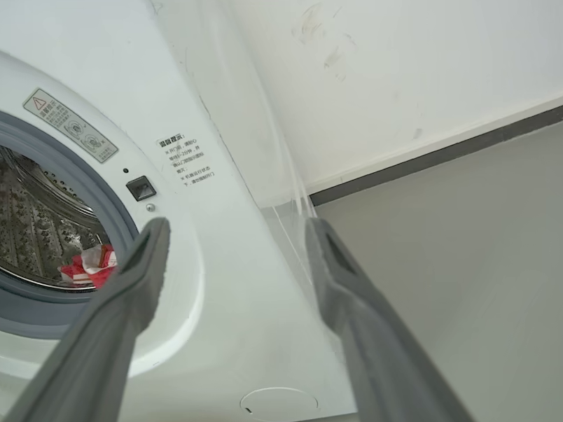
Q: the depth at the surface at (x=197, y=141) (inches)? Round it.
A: Depth: 11 inches.
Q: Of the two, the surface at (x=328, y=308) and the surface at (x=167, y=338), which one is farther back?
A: That's the surface at (x=167, y=338).
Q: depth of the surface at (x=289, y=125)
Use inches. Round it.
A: 36 inches.
